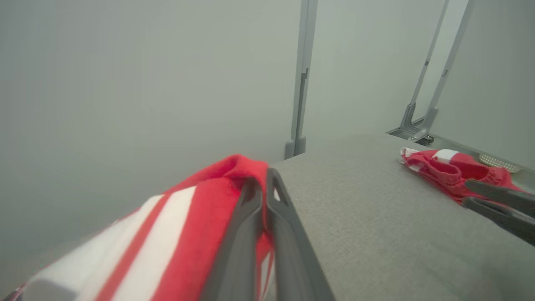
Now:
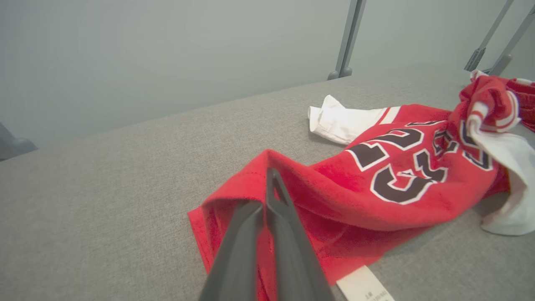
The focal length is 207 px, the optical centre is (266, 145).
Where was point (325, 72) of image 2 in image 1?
[283, 141]
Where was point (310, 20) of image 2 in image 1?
[260, 102]
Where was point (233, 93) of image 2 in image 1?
[191, 173]
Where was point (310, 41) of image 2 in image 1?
[263, 118]
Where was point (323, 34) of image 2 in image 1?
[274, 111]
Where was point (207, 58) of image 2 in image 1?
[162, 146]
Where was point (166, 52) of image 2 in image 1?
[117, 146]
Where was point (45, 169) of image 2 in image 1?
out of view
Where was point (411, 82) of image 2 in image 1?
[353, 161]
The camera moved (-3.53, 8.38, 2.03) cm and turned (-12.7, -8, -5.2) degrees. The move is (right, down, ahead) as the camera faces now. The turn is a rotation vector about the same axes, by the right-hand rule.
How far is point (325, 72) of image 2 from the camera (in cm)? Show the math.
In image 1: (283, 141)
Lens distortion: small
With the camera's turn undone = (283, 141) rotated by (12.7, 8, 5.2) degrees = (316, 97)
Disparity in y = 97 - 72 = 25 px
Pixels from centre = 97 - 145 = -48 px
Depth = (focal length * move down - pixels from centre * move ahead) / disparity = (207 * 8.38 - (-48) * 2.03) / 25 = (1734.66 - (-97.44)) / 25 = 1832.1 / 25 = 73.3 cm
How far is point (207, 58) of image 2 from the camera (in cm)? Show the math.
In image 1: (162, 146)
Lens distortion: small
With the camera's turn undone = (162, 146) rotated by (12.7, 8, 5.2) degrees = (196, 93)
Disparity in y = 93 - 58 = 35 px
Pixels from centre = 93 - 145 = -52 px
Depth = (focal length * move down - pixels from centre * move ahead) / disparity = (207 * 8.38 - (-52) * 2.03) / 35 = (1734.66 - (-105.56)) / 35 = 1840.22 / 35 = 52.6 cm
